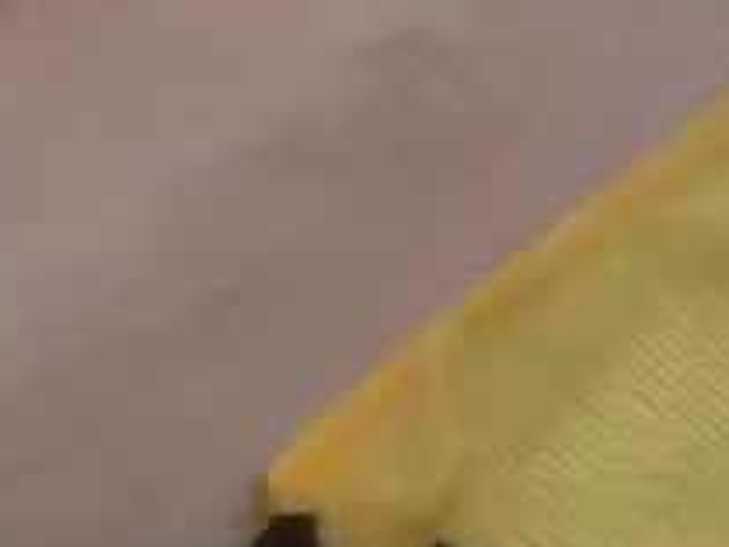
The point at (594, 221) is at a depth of 0.151 m.
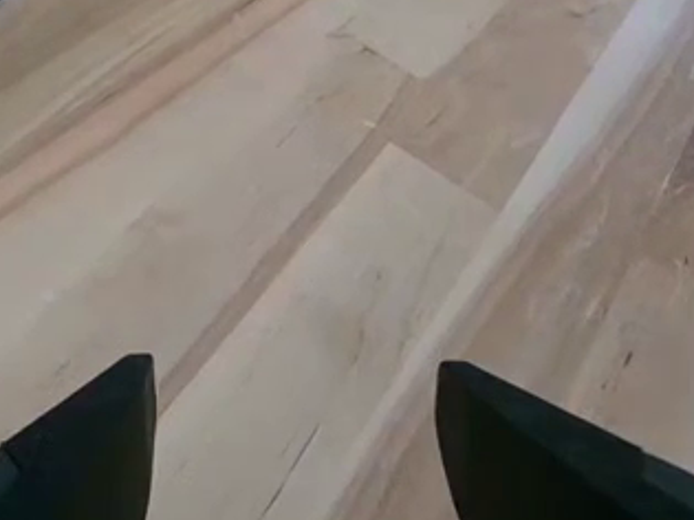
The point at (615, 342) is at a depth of 0.234 m.
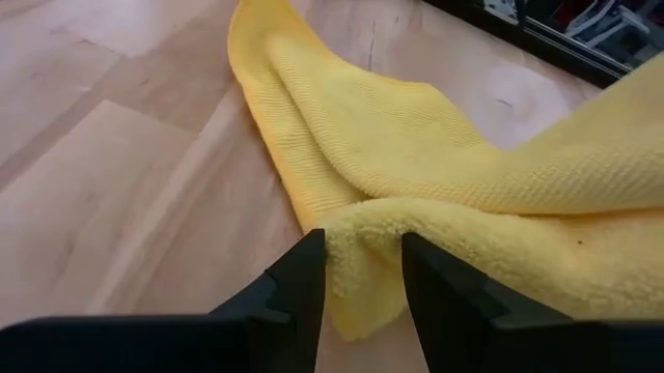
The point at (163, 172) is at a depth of 0.141 m.
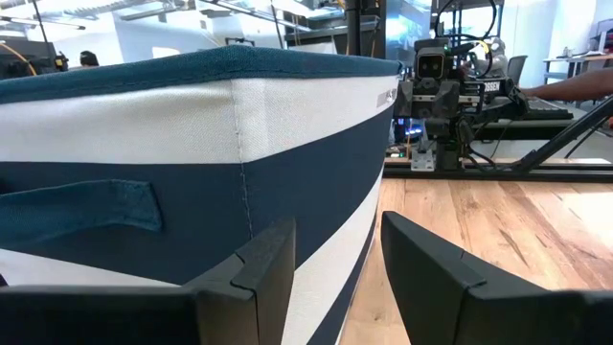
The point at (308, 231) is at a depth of 0.173 m.
